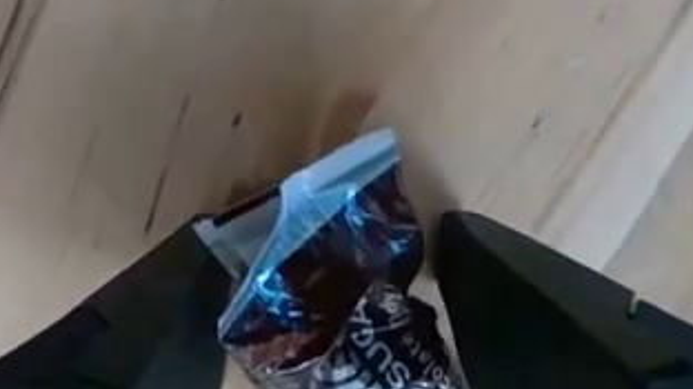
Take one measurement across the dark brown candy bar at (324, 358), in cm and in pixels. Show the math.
Physical span: about 2.5 cm
Endpoints: (252, 381), (437, 324)
Span in the image = sqrt((437 - 252)^2 + (381 - 324)^2) = 194 px
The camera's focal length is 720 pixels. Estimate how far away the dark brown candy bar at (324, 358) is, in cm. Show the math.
Distance = focal length * physical span / span in the image = 720 * 2.5 / 194 = 9.3 cm
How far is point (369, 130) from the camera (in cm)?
9.3
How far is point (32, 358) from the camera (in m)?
0.06
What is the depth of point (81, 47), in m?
0.09
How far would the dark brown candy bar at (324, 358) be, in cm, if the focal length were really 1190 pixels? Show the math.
Distance = focal length * physical span / span in the image = 1190 * 2.5 / 194 = 15.3 cm
